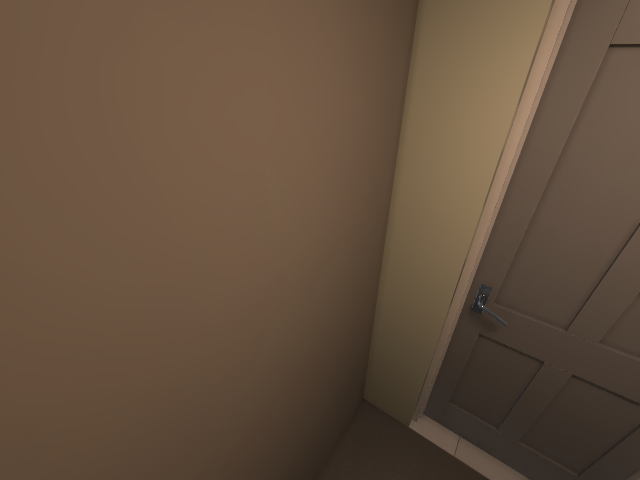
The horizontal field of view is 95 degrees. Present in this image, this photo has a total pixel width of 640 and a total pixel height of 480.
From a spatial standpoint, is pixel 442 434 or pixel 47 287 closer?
pixel 47 287

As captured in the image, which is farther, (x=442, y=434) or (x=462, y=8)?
(x=442, y=434)

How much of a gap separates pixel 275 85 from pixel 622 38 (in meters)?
0.83

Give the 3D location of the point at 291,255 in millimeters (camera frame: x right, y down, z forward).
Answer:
(-64, 35, 660)

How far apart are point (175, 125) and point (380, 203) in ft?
2.51

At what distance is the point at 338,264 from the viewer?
0.89 meters

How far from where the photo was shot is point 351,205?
0.83 meters

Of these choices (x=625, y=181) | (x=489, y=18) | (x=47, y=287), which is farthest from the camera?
(x=625, y=181)

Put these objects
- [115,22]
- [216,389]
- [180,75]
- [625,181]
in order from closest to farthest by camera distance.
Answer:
[115,22] → [180,75] → [216,389] → [625,181]

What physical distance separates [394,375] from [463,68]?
1.42 meters

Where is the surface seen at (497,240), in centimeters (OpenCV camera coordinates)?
(63.8, 0.2, 105.2)

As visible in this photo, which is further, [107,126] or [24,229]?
[107,126]

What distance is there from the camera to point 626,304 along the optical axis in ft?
3.00

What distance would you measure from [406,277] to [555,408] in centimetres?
85.1

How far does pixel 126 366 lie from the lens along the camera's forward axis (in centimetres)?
40.7

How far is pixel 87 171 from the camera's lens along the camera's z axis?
29.9cm

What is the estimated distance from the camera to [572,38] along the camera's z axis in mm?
725

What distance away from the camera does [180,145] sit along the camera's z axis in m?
0.37

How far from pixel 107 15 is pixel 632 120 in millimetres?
1096

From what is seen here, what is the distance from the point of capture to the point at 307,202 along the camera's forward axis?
645mm

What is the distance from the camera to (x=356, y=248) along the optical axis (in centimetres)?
96.6

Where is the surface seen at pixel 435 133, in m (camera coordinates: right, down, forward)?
(0.355, -0.327, 0.898)

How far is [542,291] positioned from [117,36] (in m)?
1.32
